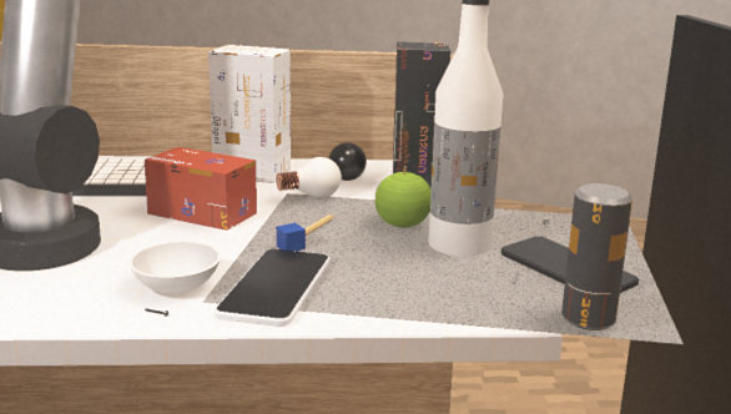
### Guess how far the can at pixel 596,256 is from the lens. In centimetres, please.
71 cm

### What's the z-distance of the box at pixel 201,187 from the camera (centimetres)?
96 cm

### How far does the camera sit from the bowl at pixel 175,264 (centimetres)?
85 cm

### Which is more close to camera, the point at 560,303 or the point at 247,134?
the point at 560,303

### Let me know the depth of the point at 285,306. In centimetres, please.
76 cm

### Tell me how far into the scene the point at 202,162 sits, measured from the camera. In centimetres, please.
97 cm

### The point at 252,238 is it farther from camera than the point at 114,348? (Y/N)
Y

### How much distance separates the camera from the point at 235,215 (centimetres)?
97 cm

